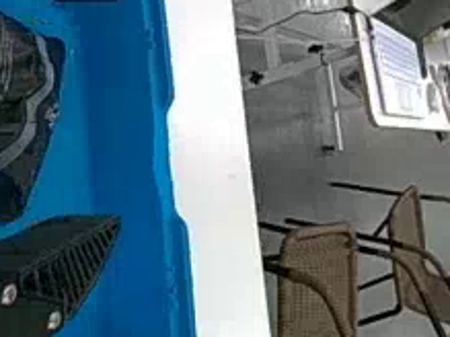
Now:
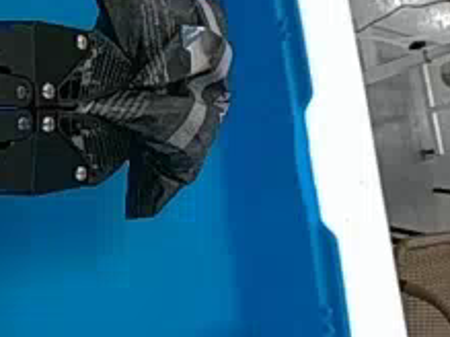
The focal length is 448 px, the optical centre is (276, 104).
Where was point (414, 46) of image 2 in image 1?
[312, 49]
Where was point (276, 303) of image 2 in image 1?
[131, 285]
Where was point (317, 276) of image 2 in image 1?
[167, 260]
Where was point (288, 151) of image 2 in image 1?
[148, 148]
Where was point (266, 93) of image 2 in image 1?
[131, 95]
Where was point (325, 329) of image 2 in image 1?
[171, 306]
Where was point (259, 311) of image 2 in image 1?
[117, 293]
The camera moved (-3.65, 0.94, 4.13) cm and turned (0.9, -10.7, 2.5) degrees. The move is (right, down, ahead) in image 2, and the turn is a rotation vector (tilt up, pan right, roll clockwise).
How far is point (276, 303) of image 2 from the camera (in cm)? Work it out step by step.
In image 1: (131, 285)
Lens distortion: small
Without the rotation = (131, 285) rotated by (-0.9, 10.7, -2.5) degrees = (226, 290)
Disparity in x = 226 - 276 = -50 px
Pixels from centre = 226 - 276 = -50 px
Depth = (focal length * move right - pixels from centre * move ahead) / disparity = (448 * (-3.65) - (-50) * 4.13) / (-50) = (-1635.2 - (-206.5)) / (-50) = -1428.7 / (-50) = 28.6 cm
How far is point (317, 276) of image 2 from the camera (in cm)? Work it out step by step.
In image 1: (167, 260)
Lens distortion: small
Without the rotation = (167, 260) rotated by (-0.9, 10.7, -2.5) degrees = (259, 267)
Disparity in x = 259 - 317 = -58 px
Pixels from centre = 259 - 276 = -17 px
Depth = (focal length * move right - pixels from centre * move ahead) / disparity = (448 * (-3.65) - (-17) * 4.13) / (-58) = (-1635.2 - (-70.21)) / (-58) = -1564.99 / (-58) = 27.0 cm
